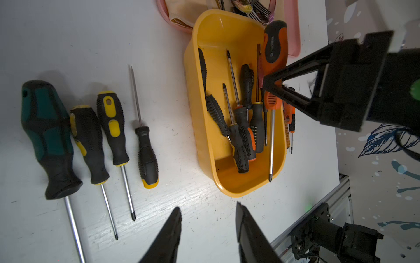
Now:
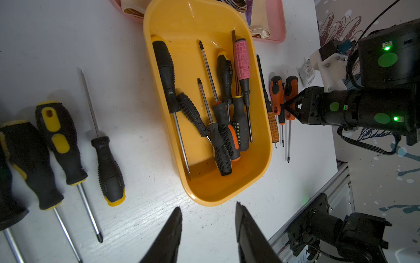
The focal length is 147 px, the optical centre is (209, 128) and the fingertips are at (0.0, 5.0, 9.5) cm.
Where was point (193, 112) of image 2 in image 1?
[218, 113]
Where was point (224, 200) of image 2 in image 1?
[243, 193]
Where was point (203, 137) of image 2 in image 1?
[224, 136]
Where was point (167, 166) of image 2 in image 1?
[191, 159]
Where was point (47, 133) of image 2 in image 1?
[106, 118]
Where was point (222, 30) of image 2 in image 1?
[249, 42]
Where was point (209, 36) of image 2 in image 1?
[237, 47]
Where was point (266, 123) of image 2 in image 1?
[283, 129]
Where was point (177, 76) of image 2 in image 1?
[208, 79]
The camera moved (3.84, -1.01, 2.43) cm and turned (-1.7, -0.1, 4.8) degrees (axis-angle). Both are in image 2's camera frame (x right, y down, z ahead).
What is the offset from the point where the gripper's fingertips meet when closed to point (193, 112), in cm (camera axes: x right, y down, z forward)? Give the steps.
In image 1: (218, 113)
Lens distortion: small
Corrected for the turn = (218, 113) rotated by (1.7, 0.1, -4.8) degrees = (217, 108)
Parallax in x = 217 - 193 = 24 px
Pixels from centre = 217 - 209 = 8 px
Depth = (focal length × move right - pixels from centre × move ahead) / parallax = (147 × 3.84 - 8 × 2.43) / 24 = (564.48 - 19.44) / 24 = 545.04 / 24 = 22.7 cm
Right of the camera ≈ -2.4 cm
Down from the camera ≈ -2.3 cm
Offset = (right, down, depth) - fingertips = (-2.4, -2.3, 22.7) - (0.0, 5.0, 9.5) = (-2.4, -7.3, 13.2) cm
Between the fingers? no
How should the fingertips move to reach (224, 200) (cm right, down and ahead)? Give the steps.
In image 1: (243, 193)
Lens distortion: small
Corrected for the turn = (243, 193) rotated by (1.7, 0.1, -4.8) degrees = (248, 185)
Parallax in x = 248 - 224 = 24 px
Pixels from centre = 248 - 209 = 39 px
Depth = (focal length × move right - pixels from centre × move ahead) / parallax = (147 × 3.84 - 39 × 2.43) / 24 = (564.48 - 94.77) / 24 = 469.71 / 24 = 19.6 cm
Right of the camera ≈ 2.1 cm
Down from the camera ≈ 8.8 cm
Offset = (right, down, depth) - fingertips = (2.1, 8.8, 19.6) - (0.0, 5.0, 9.5) = (2.1, 3.8, 10.1) cm
Between the fingers? no
